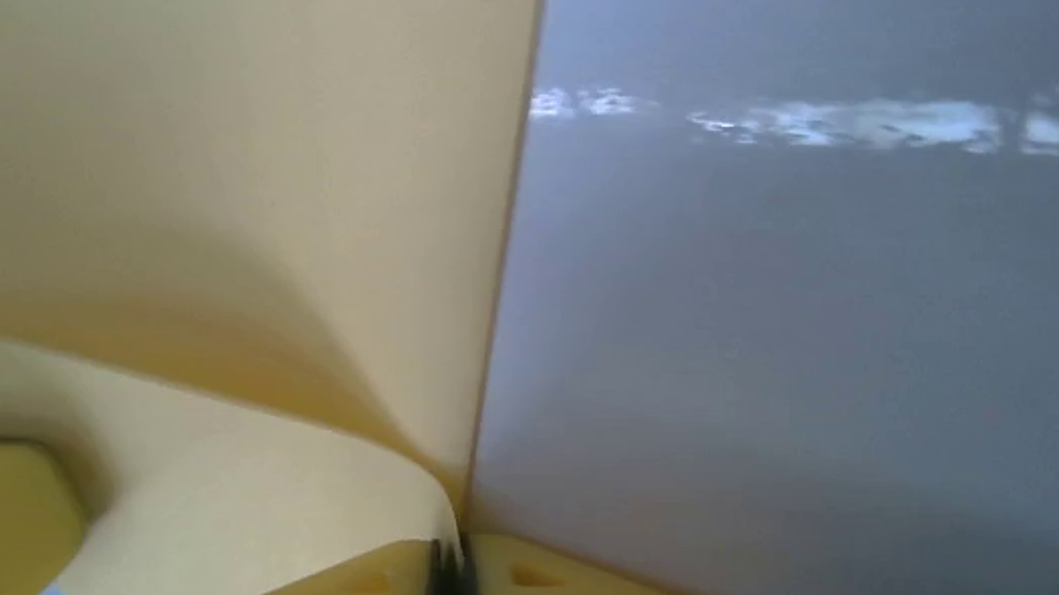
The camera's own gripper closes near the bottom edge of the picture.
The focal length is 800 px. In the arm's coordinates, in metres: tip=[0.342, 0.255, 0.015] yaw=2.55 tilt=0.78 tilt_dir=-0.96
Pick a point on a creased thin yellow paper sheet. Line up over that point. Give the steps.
Creased thin yellow paper sheet: pixel (187, 135)
Going straight down, the gripper lands at: (469, 568)
Gap right in the image ≈ -0.038 m
Gap up in the image ≈ 0.051 m
Image right, in the arm's axes = (cos(yaw), sin(yaw)) = (cos(2.55), sin(2.55)) = (-0.830, 0.558)
Image up, in the arm's axes = (-sin(yaw), cos(yaw)) = (-0.558, -0.830)
Move = gap right × image right + gap up × image up = -0.038 × (-0.830, 0.558) + 0.051 × (-0.558, -0.830) = (0.003, -0.064) m
Target = tip + move = (0.342, 0.255) + (0.003, -0.064) = (0.345, 0.191) m
Length of the move = √(0.003² + (-0.064)²) = 0.064 m
Lined up before moving (within 0.02 m)? 0.064 ≥ 0.02, so no
